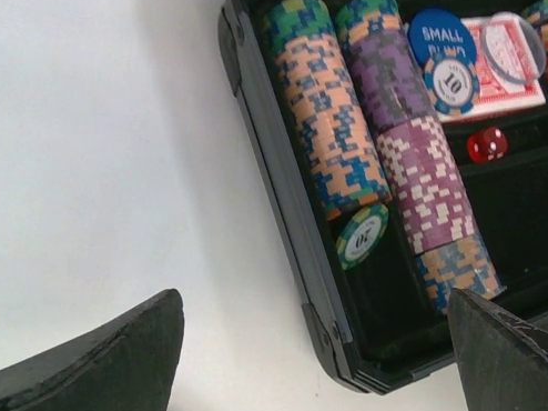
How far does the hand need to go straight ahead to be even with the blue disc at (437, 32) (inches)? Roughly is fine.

8 in

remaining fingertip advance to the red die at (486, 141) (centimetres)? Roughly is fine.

16 cm

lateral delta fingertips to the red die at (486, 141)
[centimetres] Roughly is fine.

11 cm right

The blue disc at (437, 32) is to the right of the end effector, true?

yep

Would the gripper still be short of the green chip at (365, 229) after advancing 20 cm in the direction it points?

nope

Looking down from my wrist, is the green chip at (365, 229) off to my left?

nope

